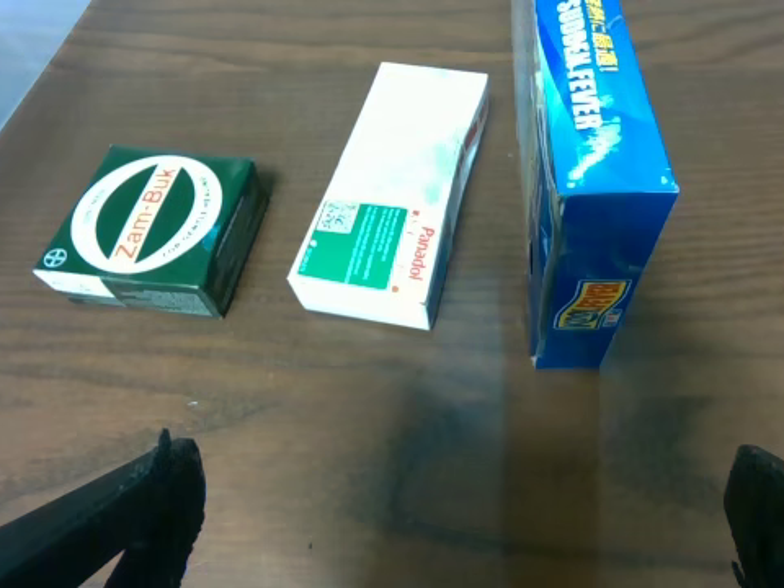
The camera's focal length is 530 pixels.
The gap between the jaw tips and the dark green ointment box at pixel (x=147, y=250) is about 6 in.
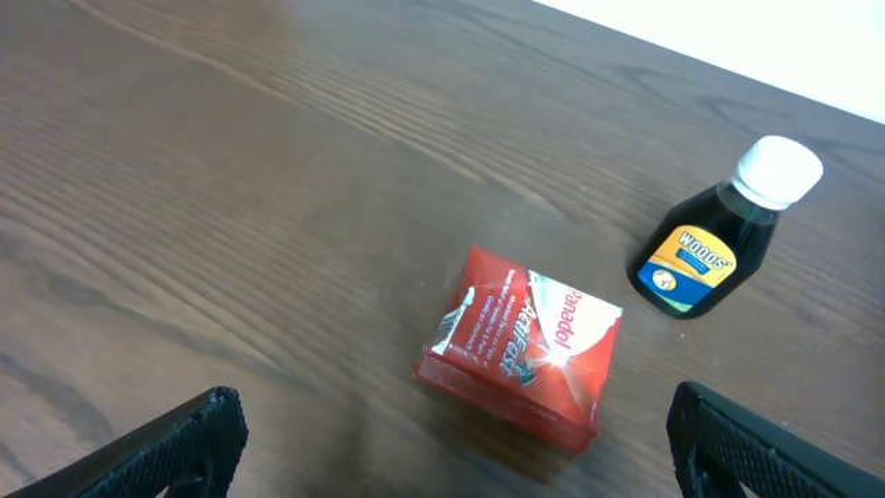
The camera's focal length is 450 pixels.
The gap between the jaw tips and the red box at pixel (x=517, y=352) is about 4 in.
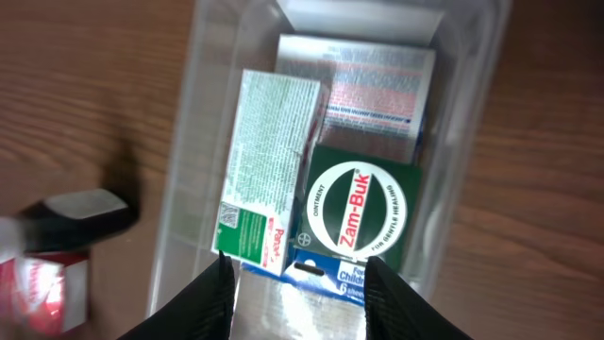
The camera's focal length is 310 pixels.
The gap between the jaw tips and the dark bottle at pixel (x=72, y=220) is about 8 in.
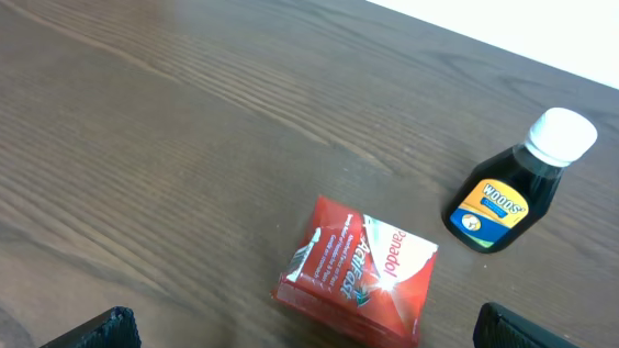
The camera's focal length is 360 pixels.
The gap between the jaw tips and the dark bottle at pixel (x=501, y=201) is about 8 in.
